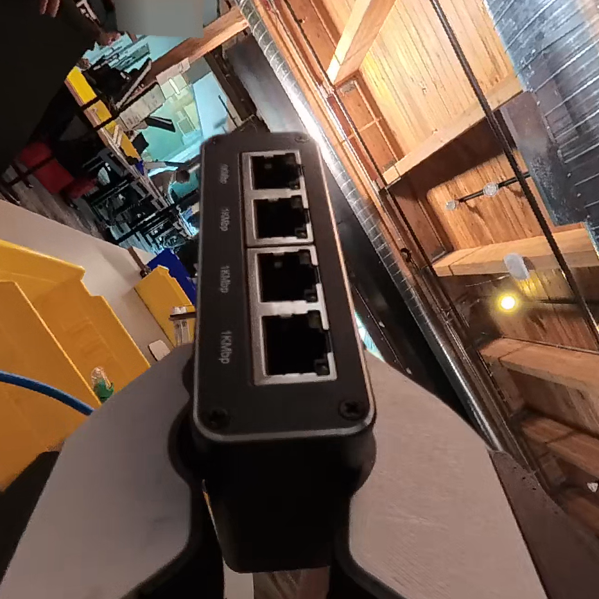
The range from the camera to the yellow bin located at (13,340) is 0.345 meters.
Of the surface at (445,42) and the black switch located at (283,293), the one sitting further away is the surface at (445,42).
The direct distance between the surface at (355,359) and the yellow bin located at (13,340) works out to 0.330 meters.
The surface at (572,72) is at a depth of 2.441 meters.
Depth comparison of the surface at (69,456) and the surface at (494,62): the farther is the surface at (494,62).
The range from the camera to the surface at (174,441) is 0.091 meters.
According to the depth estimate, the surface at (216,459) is 0.079 meters from the camera.
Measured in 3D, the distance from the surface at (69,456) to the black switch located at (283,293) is 0.051 meters.
